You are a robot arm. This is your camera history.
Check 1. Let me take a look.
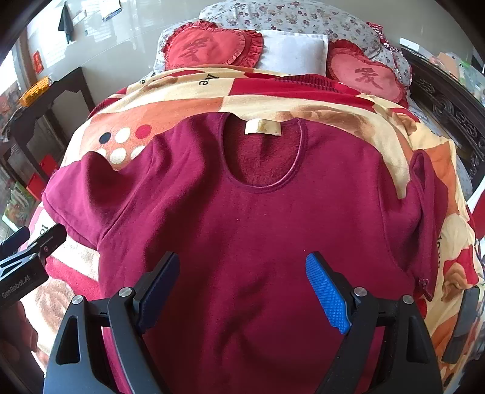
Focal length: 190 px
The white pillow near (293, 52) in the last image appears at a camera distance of 499 millimetres.
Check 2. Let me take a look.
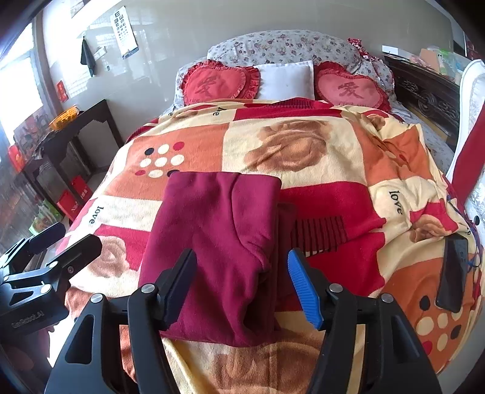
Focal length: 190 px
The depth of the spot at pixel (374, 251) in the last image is 209 millimetres.
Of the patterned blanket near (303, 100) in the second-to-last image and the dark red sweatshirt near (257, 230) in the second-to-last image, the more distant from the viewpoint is the patterned blanket.
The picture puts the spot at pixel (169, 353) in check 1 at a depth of 116 millimetres.
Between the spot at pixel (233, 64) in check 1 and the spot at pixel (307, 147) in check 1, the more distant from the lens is the spot at pixel (233, 64) in check 1.
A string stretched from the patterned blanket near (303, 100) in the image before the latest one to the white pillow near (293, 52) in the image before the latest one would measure 455 millimetres.
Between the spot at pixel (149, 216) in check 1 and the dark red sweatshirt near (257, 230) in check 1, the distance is 114 millimetres.
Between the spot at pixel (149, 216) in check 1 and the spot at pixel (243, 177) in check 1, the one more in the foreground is the spot at pixel (149, 216) in check 1.
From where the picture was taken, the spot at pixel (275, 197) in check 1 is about 197 millimetres away.
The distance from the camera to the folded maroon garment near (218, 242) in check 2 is 217 millimetres.
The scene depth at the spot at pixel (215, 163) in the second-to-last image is 210 millimetres.
